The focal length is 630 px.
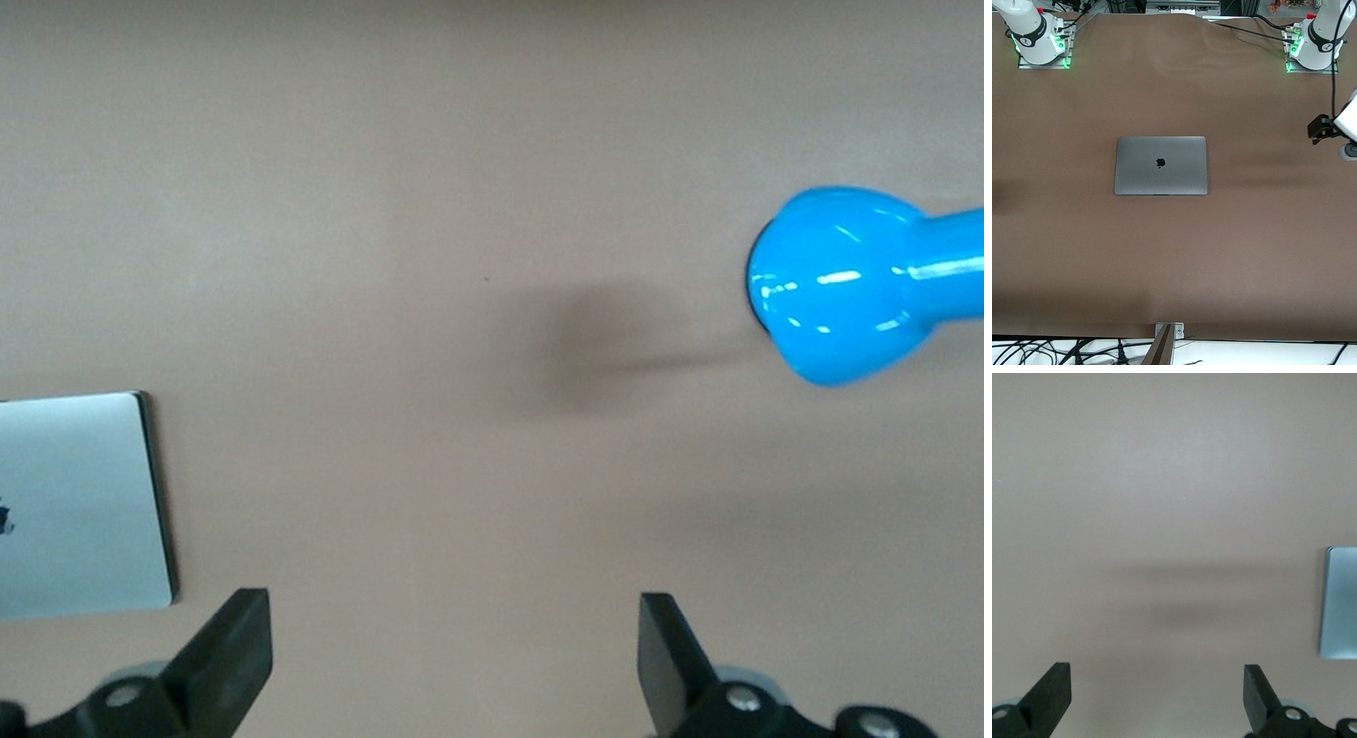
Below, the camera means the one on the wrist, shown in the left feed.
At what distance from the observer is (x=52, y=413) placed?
1.920 ft

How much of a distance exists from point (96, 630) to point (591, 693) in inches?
19.46

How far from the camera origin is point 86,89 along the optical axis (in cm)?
56.4

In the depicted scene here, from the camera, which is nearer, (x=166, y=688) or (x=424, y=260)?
(x=166, y=688)

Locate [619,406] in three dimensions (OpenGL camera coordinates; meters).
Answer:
(0.121, -0.035, -0.588)

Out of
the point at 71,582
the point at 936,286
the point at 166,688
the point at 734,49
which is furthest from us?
the point at 71,582

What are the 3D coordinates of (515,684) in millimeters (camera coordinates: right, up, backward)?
(24, -314, -618)

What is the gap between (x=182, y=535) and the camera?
60.5cm

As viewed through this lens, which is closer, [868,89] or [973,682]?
[868,89]

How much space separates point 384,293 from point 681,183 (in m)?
0.288

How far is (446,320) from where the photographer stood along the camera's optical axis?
22.91 inches

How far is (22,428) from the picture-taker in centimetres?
58.6

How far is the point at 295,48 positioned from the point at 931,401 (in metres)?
0.671

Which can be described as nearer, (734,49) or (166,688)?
(166,688)

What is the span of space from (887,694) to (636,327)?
45.4 cm

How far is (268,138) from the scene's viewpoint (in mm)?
567

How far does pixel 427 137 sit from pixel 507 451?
0.974 ft

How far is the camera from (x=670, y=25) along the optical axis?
552 mm

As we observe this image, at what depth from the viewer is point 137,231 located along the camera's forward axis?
0.577m

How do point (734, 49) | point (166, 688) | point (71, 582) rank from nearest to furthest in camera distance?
point (166, 688), point (734, 49), point (71, 582)

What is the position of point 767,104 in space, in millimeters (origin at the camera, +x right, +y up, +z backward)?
(247, 237, -558)

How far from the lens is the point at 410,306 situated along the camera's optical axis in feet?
1.906

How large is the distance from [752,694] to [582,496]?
502 millimetres
